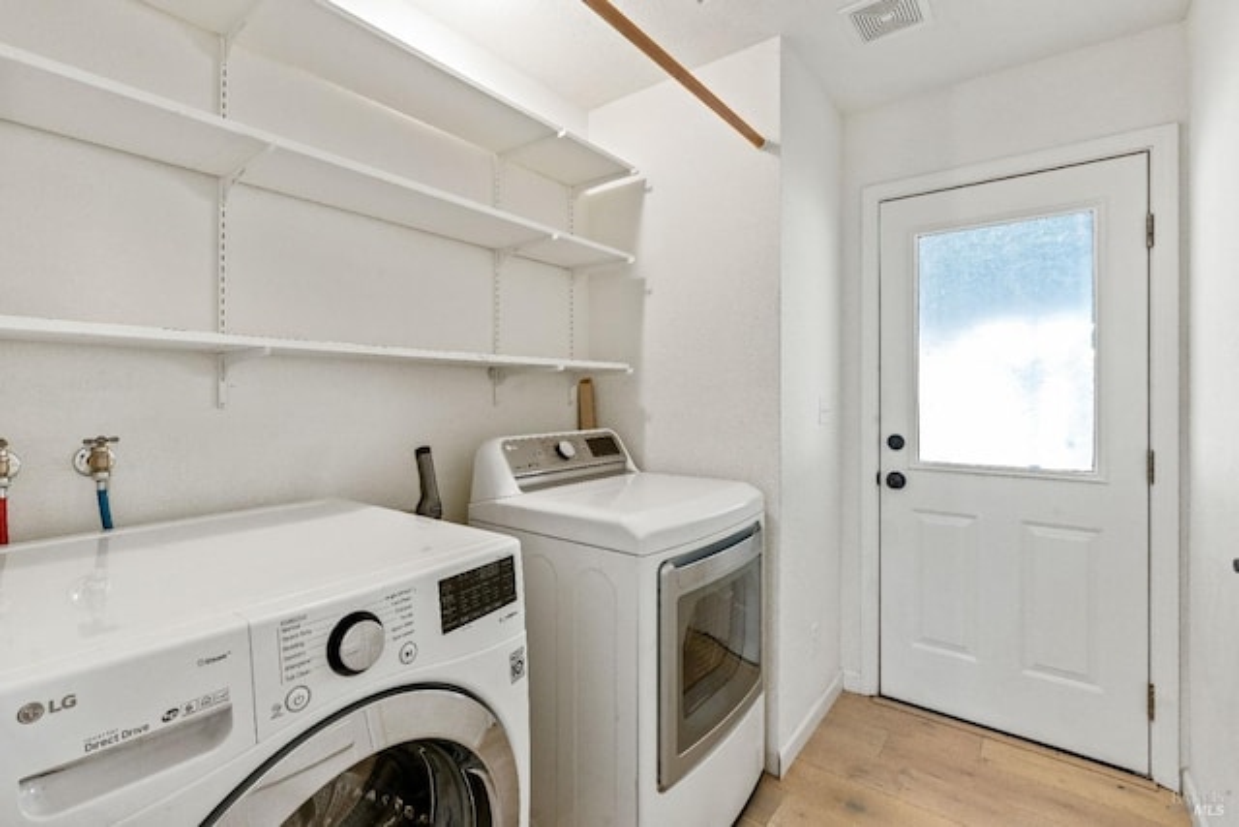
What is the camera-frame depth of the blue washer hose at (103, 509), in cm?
120.9
